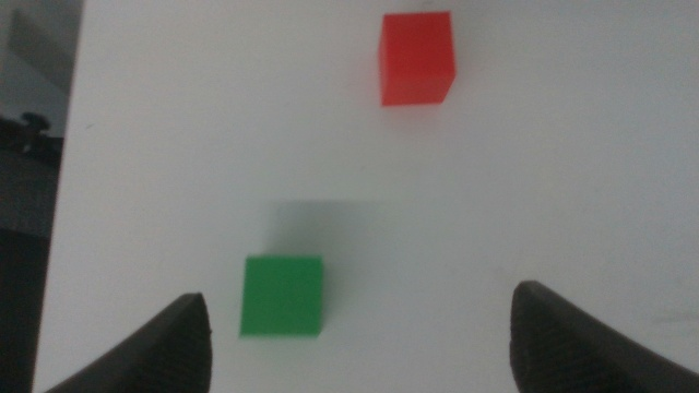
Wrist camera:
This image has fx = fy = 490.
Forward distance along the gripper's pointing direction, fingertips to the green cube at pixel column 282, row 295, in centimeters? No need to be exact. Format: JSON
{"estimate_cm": 17}
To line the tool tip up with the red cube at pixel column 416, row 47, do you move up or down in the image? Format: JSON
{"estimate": "up"}
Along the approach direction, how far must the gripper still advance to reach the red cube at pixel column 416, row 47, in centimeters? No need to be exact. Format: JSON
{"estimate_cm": 26}
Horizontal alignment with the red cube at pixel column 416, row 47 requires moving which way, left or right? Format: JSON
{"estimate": "right"}
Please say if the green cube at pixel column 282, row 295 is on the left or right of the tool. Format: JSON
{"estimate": "left"}
